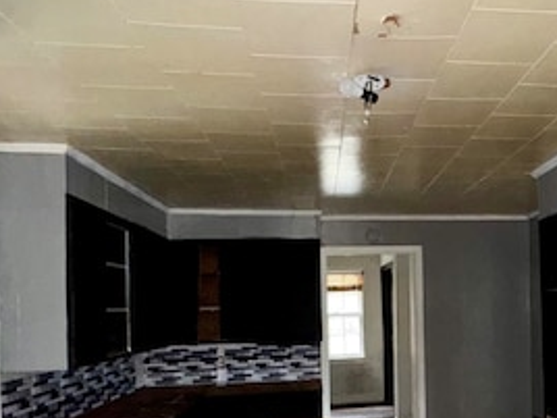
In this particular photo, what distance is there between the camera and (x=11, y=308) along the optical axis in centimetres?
338

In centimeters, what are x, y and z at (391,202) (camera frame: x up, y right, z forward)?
(5, 98, 515)

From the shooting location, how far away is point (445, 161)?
3.67 meters

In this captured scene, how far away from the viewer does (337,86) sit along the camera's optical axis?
2494 mm

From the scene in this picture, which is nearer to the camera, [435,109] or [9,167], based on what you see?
[435,109]

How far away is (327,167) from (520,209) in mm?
2472

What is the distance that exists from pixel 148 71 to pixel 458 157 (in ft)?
6.14

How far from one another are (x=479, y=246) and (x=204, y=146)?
3.37 meters

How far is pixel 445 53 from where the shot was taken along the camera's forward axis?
7.00 ft

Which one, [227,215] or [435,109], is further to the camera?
[227,215]

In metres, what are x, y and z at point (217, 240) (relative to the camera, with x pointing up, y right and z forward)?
(-0.28, -0.46, 5.14)

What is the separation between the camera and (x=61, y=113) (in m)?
3.03

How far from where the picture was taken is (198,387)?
16.9 ft

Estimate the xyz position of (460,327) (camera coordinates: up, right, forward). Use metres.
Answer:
(-1.15, 1.78, 5.67)

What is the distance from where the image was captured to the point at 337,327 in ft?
30.2

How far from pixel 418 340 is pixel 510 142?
2.89 meters

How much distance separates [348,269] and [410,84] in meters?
6.98

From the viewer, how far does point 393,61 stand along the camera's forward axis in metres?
2.23

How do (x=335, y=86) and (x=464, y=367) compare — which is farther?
(x=464, y=367)

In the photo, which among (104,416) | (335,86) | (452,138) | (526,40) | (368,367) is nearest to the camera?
(526,40)

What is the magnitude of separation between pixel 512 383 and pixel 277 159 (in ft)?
11.6

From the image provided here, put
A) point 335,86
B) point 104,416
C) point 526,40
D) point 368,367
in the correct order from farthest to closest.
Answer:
point 368,367, point 104,416, point 335,86, point 526,40

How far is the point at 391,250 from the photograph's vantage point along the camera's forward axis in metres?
5.86
